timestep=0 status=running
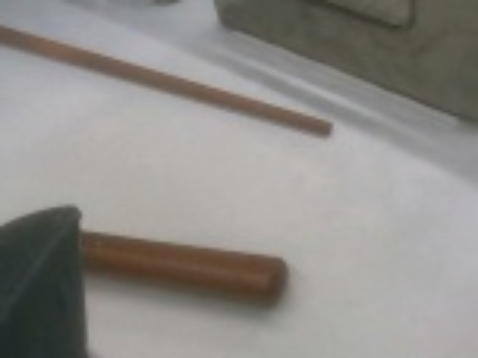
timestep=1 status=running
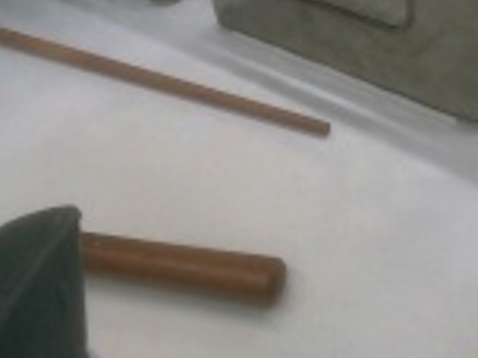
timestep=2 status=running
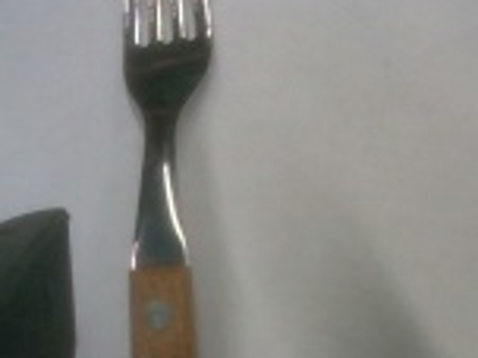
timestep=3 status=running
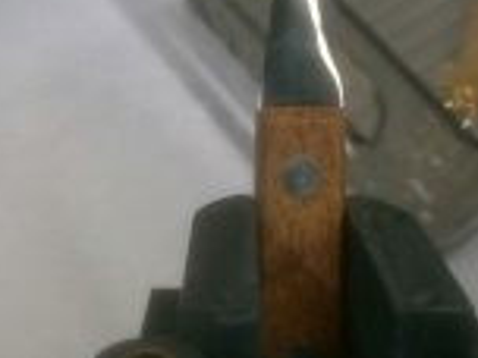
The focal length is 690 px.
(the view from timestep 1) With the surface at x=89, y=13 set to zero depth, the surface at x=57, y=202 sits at -106 millimeters.
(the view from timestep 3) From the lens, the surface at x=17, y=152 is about 252 millimeters away.
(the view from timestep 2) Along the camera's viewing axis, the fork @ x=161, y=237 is 157 millimeters out.
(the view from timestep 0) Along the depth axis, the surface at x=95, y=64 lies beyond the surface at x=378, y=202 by 95 millimeters.
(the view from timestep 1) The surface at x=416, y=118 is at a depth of 260 millimeters.
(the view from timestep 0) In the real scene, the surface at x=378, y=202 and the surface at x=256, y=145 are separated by 56 millimeters, point to point.
